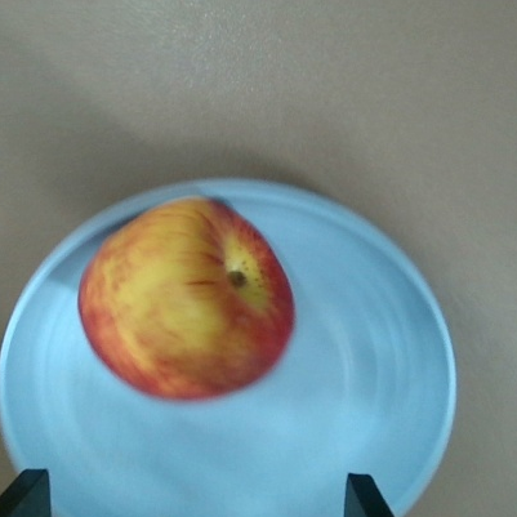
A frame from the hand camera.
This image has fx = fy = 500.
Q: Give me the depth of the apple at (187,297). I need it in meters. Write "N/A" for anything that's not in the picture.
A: 0.148
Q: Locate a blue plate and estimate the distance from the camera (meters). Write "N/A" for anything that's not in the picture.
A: (355,426), 0.250 metres
